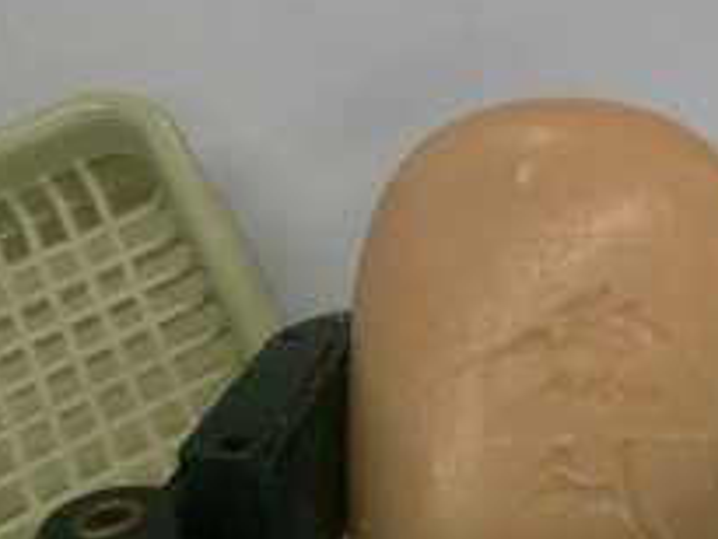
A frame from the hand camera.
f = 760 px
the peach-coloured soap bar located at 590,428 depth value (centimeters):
7.3
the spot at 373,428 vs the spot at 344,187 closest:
spot at 373,428
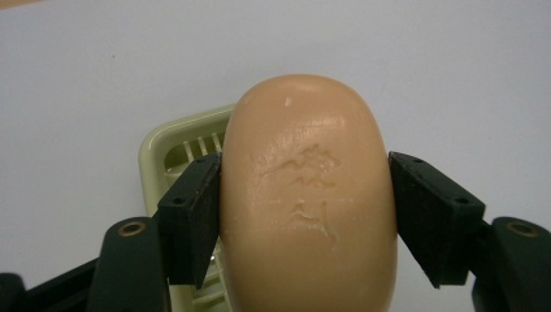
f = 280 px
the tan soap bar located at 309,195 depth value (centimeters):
7.8
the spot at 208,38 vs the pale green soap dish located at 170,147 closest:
pale green soap dish located at 170,147
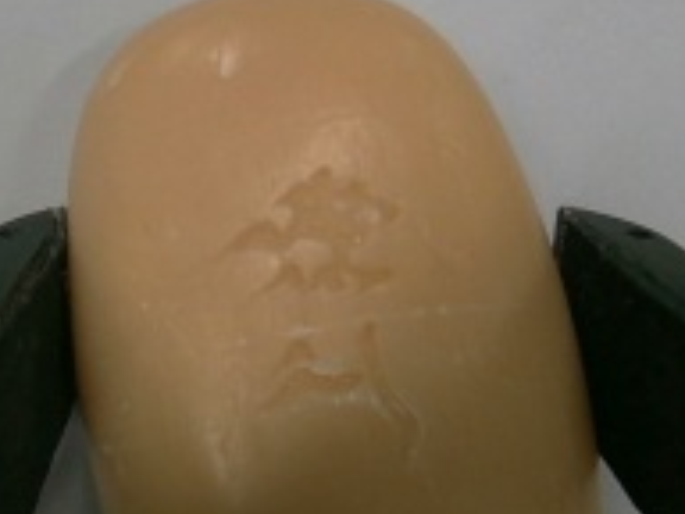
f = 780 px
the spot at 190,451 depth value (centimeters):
7.2
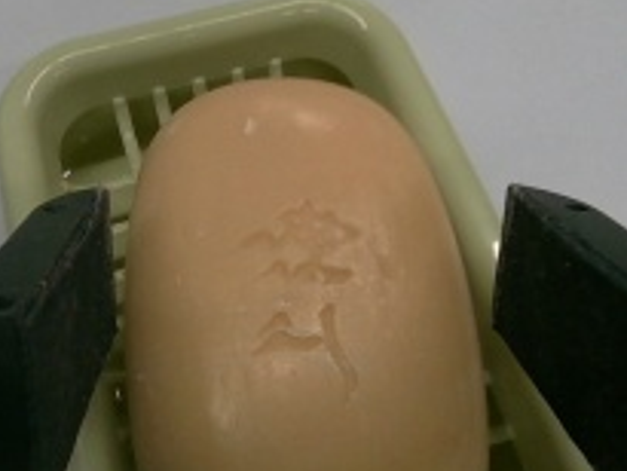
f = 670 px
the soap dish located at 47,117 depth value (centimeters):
12.3
